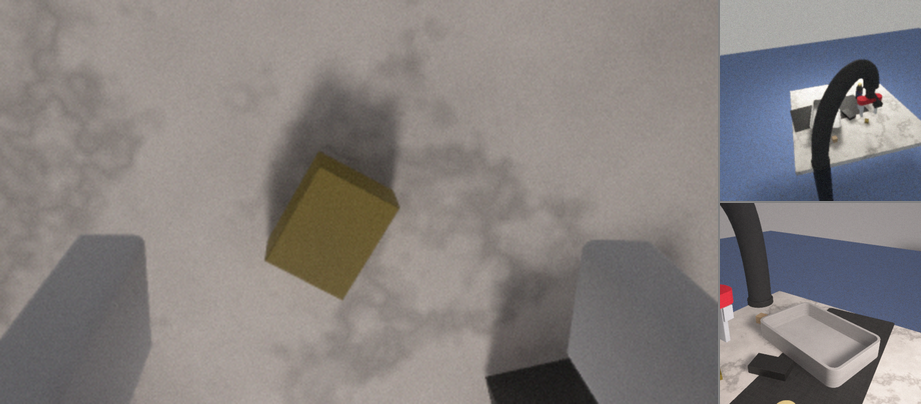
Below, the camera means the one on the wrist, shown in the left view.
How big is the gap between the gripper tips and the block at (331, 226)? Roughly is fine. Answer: 5 cm
